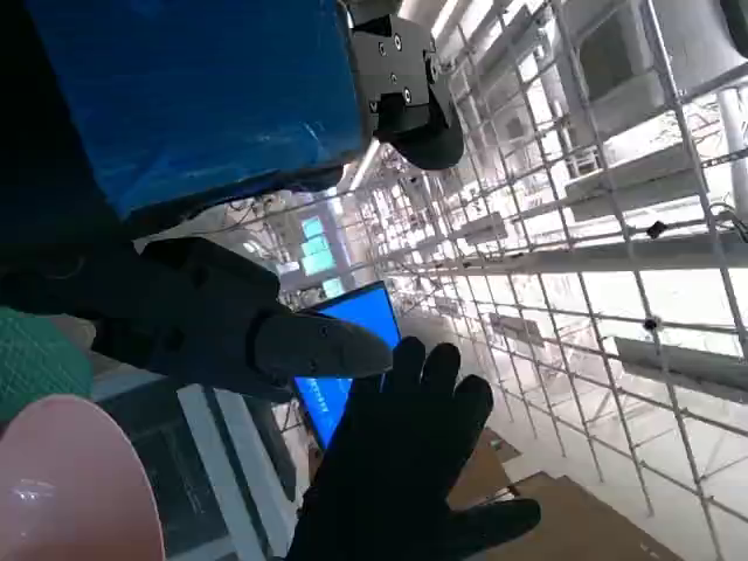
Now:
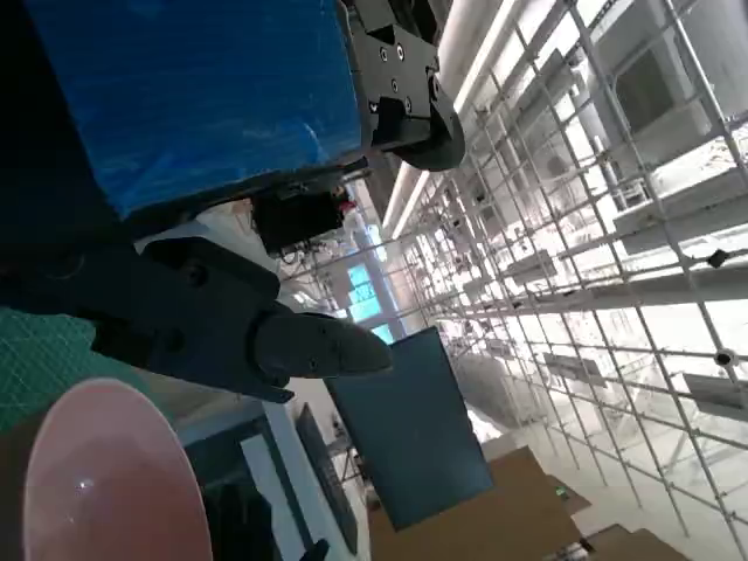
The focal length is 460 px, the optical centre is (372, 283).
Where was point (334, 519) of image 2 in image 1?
[272, 467]
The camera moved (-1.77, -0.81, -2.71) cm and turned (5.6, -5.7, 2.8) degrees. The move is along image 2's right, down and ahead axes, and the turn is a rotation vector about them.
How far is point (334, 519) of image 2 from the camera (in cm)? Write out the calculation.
Same point in image 1: (272, 467)
Lens distortion: small
Without the rotation = (272, 467) rotated by (-5.6, 5.7, -2.8) degrees = (326, 522)
Parallax in x = 326 - 334 = -8 px, too small to triangulate
Depth ≈ 113.1 cm
